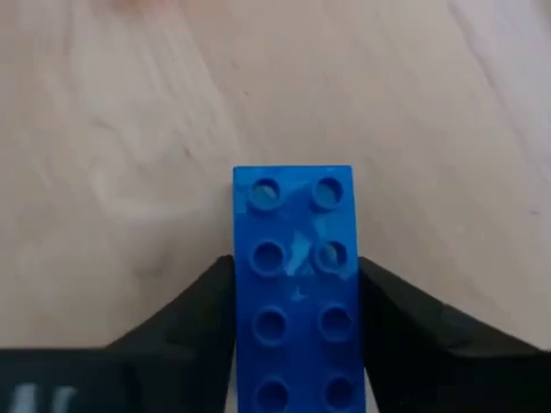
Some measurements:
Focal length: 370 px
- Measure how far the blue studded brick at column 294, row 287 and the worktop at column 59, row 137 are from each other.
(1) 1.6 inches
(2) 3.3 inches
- 2
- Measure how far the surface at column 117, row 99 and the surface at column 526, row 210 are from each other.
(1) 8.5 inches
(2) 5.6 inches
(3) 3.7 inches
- 2
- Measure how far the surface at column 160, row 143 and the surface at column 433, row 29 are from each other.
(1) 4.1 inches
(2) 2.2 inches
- 1
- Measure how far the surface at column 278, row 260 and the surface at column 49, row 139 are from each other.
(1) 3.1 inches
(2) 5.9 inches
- 1
